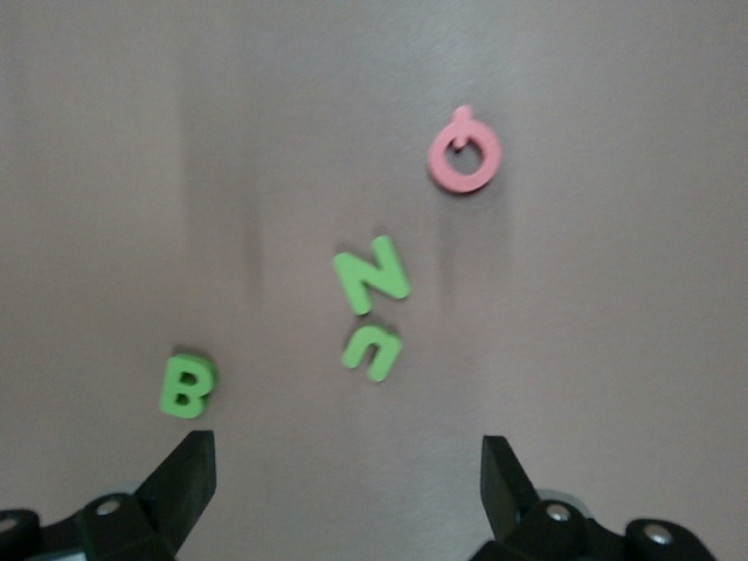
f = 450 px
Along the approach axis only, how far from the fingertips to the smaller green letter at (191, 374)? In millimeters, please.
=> Approx. 76 millimeters.
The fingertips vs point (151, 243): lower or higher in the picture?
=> The fingertips are lower in the picture.
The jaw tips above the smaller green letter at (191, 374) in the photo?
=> No.
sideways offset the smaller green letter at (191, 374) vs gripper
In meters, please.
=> 0.089 meters left or so.
